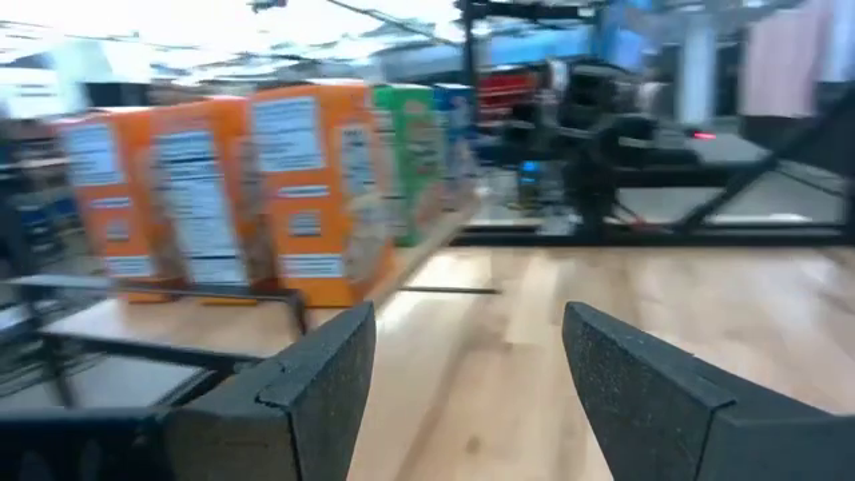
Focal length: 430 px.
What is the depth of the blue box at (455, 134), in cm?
43.4
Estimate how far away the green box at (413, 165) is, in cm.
33.8
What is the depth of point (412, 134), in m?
0.342
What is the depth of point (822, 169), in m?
0.689
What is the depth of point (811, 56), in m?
3.874
